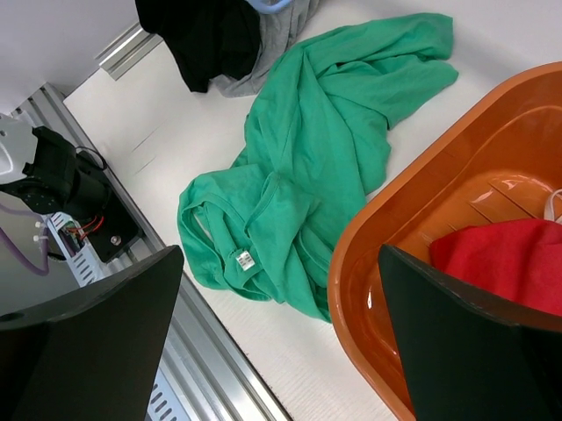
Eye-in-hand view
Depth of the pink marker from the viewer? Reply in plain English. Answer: This photo doesn't show any pink marker.
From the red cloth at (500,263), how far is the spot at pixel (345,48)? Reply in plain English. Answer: The red cloth at (500,263) and the spot at pixel (345,48) are 0.323 m apart.
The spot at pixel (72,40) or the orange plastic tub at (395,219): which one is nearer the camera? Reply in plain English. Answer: When the spot at pixel (72,40) and the orange plastic tub at (395,219) are compared by distance to the camera, the closer is the orange plastic tub at (395,219).
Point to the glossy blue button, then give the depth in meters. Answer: I can't see the glossy blue button here.
